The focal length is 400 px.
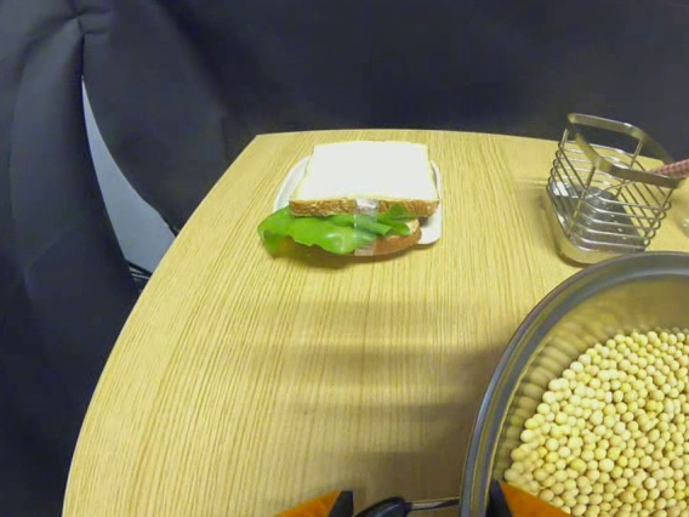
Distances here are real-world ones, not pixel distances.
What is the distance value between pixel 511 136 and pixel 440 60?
146mm

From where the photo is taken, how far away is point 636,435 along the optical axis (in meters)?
0.13

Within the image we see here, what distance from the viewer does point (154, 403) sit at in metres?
0.22

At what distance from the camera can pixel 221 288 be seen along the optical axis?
29.1 centimetres

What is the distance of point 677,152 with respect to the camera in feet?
1.24

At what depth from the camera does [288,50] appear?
0.41m

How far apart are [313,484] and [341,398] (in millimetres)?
61

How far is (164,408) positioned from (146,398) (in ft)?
0.06

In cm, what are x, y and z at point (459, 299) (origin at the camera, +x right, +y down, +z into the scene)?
(8.0, 3.2, 26.1)

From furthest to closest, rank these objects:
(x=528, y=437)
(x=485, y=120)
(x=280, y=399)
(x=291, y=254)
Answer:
1. (x=485, y=120)
2. (x=291, y=254)
3. (x=280, y=399)
4. (x=528, y=437)

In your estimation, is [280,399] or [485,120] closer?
[280,399]

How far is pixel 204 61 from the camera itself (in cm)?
43.5

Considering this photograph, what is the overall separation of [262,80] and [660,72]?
50.2 centimetres

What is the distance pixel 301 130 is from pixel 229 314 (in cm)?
33.4

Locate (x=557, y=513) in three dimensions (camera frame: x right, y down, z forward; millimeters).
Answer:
(63, 88, 81)

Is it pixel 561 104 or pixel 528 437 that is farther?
pixel 561 104

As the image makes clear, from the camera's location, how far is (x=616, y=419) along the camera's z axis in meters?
0.14

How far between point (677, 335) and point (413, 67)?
410mm

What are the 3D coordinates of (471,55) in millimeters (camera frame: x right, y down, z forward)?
(131, -275, 378)

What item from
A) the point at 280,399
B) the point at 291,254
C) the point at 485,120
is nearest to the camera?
the point at 280,399

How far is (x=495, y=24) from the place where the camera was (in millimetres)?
340

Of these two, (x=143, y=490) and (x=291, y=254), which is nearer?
(x=143, y=490)

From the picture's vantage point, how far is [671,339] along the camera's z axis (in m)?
0.17
